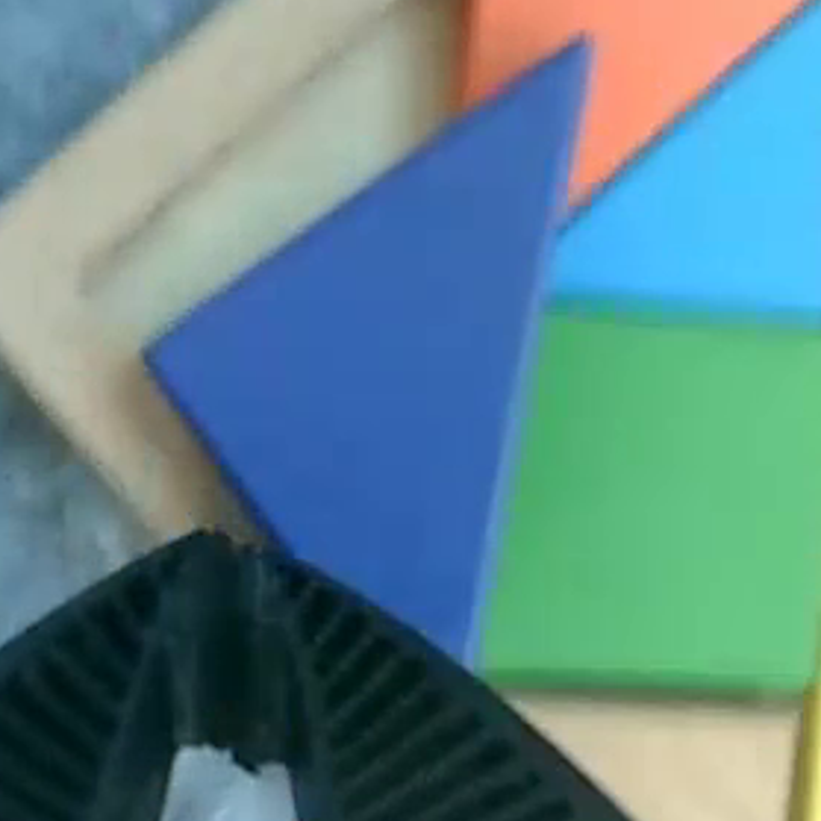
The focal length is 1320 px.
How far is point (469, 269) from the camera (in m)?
0.12
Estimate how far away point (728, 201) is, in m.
0.13
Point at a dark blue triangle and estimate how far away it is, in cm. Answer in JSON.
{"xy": [354, 369], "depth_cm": 11.7}
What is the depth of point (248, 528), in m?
0.12
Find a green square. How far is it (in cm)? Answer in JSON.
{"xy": [669, 537], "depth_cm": 12.7}
